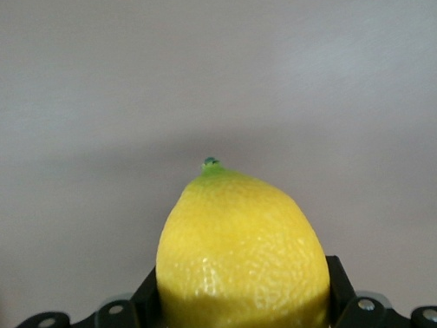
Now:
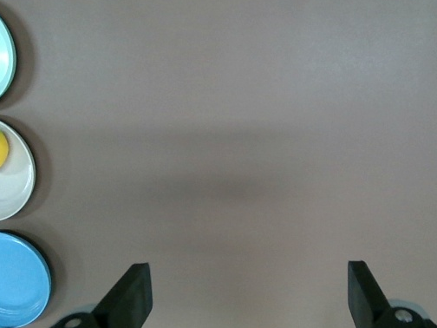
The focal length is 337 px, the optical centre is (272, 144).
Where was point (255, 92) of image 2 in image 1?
[339, 128]
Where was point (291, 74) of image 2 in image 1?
[406, 82]
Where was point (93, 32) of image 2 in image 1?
[4, 62]
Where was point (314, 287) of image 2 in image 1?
out of view
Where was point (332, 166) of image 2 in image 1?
out of view
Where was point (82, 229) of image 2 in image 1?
out of view
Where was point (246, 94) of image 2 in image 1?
[323, 134]
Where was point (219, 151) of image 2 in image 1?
hidden
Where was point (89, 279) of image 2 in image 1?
out of view
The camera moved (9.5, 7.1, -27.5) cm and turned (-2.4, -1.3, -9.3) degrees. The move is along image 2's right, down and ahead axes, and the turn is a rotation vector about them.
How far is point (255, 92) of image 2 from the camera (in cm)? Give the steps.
Match in image 1: (339, 128)
Lens distortion: small
Corrected for the turn = (339, 128) rotated by (2.4, 1.3, 9.3) degrees = (350, 126)
Disparity in x = 350 - 255 = 95 px
Pixels from centre = 350 - 272 = 78 px
Depth = (focal length · move right - pixels from centre · move ahead) / disparity = (337 · 9.5 - 78 · (-27.5)) / 95 = (3201.5 - (-2145)) / 95 = 5346.5 / 95 = 56.3 cm
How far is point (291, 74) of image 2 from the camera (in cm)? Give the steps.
Match in image 1: (406, 82)
Lens distortion: small
Corrected for the turn = (406, 82) rotated by (2.4, 1.3, 9.3) degrees = (426, 90)
Disparity in x = 426 - 291 = 135 px
Pixels from centre = 426 - 272 = 154 px
Depth = (focal length · move right - pixels from centre · move ahead) / disparity = (337 · 9.5 - 154 · (-27.5)) / 135 = (3201.5 - (-4235)) / 135 = 7436.5 / 135 = 55.1 cm
